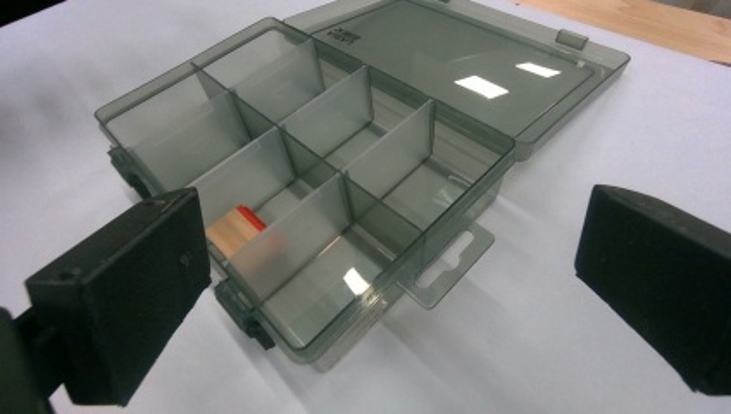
Find the depth of the spot at (102, 221). Measure in inches. Return JSON. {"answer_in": 8.7}
From the camera, how far is the spot at (688, 178), in inches? Return JSON. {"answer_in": 7.7}
Depth of the spot at (135, 273) from the viewer, in inches? Return JSON. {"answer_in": 2.2}
Quick one: the spot at (273, 142) or the spot at (416, 268), which is farther out from the camera? Return JSON. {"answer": "spot at (273, 142)"}
Could you work out the distance between the spot at (85, 112) and the spot at (273, 142), in inches? Return JSON. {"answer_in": 7.7}
does the spot at (85, 112) exceed 25 in in distance from the camera
Return JSON. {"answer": false}
please estimate depth for the spot at (688, 180)
Measure in inches. Return JSON. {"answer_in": 7.7}
